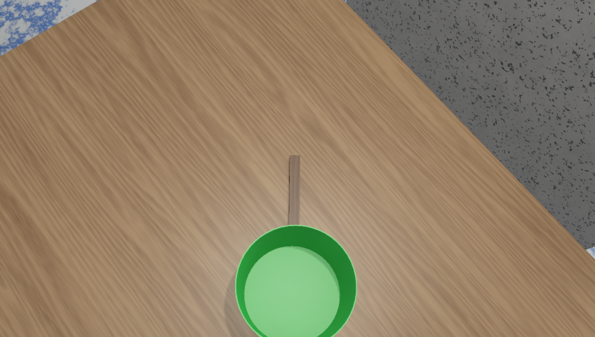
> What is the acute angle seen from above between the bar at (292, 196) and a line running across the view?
90 deg
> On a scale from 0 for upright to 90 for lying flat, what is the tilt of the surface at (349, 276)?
5 deg
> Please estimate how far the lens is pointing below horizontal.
70 deg
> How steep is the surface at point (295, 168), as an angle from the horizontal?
0 deg
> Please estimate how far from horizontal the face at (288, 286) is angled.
0 deg
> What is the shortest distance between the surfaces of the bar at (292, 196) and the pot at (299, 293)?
0.4 in
